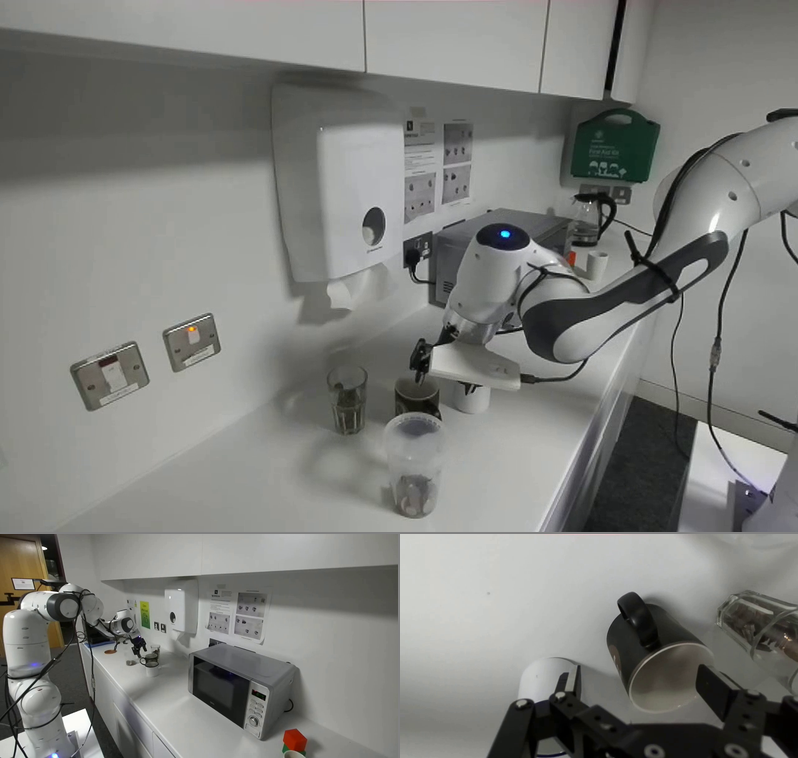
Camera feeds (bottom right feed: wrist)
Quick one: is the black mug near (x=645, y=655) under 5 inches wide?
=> yes
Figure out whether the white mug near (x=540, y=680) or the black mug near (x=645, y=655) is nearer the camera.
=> The black mug sits closer.
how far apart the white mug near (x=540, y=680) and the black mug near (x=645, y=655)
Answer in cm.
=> Roughly 12.2 centimetres in a straight line.
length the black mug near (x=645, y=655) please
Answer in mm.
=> I'd guess 116 millimetres.
